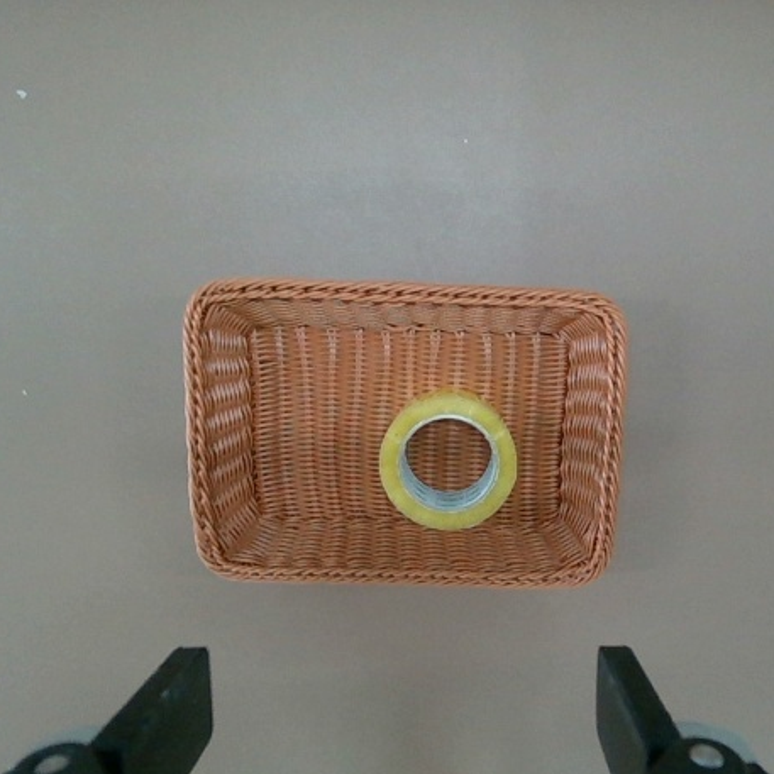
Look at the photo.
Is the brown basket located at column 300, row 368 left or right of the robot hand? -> left
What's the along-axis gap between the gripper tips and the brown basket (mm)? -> 406 mm
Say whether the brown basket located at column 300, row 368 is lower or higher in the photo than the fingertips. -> higher
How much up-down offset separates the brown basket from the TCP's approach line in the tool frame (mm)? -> 66 mm up
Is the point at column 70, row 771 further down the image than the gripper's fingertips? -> yes
